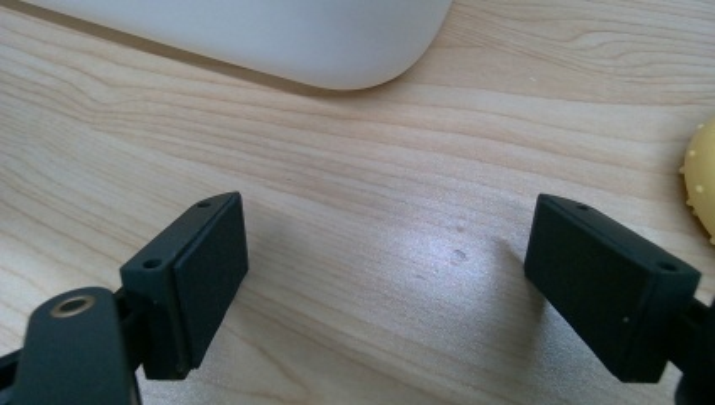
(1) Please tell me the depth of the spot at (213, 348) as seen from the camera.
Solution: 9.2 cm.
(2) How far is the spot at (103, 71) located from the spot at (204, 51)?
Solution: Looks like 4.6 cm.
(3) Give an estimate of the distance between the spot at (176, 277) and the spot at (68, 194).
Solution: About 8.0 cm.
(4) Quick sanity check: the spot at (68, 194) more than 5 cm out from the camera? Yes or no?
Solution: Yes.
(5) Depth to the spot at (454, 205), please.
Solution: Approximately 11.1 cm.
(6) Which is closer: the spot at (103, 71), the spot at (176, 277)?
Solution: The spot at (176, 277) is nearer the lens.
